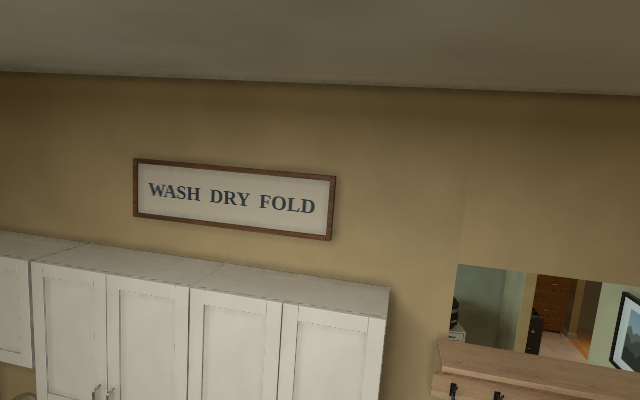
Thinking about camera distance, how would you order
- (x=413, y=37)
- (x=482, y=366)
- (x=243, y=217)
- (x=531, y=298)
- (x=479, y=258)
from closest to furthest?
1. (x=413, y=37)
2. (x=482, y=366)
3. (x=479, y=258)
4. (x=243, y=217)
5. (x=531, y=298)

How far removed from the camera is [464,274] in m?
4.71

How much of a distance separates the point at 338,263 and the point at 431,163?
536 mm

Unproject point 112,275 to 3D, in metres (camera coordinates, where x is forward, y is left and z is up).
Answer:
(1.405, 0.779, -0.284)

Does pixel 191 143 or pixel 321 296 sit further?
pixel 191 143

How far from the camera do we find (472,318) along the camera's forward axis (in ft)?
15.60

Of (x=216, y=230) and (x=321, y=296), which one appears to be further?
(x=216, y=230)

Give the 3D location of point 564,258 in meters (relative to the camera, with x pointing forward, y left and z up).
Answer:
(1.336, -0.873, -0.209)

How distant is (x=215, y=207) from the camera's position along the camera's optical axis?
158.7 centimetres

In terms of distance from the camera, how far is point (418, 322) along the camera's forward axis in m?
1.48

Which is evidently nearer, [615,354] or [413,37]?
[413,37]

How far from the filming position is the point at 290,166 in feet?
4.96

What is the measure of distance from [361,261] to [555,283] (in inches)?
201.87

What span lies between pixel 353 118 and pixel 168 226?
0.94m

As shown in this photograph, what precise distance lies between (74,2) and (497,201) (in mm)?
1341

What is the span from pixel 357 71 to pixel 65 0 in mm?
752

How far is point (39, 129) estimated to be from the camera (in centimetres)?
175.2

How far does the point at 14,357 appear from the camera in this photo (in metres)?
1.57

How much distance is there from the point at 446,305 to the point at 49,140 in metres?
1.91

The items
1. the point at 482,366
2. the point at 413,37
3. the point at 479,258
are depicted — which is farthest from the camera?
the point at 479,258

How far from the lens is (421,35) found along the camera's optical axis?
0.75 metres

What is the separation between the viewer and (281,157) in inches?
59.64

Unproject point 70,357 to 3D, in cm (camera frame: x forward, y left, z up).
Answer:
(151.3, 100.9, -63.7)
